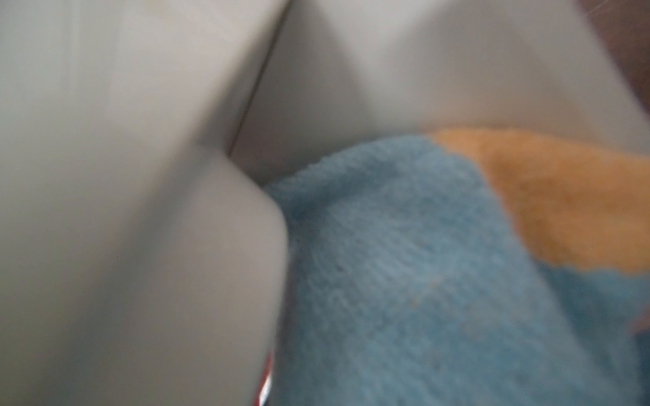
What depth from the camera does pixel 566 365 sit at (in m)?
0.065

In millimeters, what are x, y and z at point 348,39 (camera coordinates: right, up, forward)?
(8, 39, 57)

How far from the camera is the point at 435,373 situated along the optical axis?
0.222ft

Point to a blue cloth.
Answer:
(405, 263)

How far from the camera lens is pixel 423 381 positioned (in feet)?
0.221

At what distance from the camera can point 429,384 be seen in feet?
0.220

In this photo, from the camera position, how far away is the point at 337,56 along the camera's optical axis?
6.0cm

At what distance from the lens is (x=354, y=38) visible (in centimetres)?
5.7

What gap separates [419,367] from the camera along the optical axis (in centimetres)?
6.9

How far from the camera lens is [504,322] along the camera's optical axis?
0.068m

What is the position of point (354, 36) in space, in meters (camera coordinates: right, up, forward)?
(0.009, 0.039, 0.057)
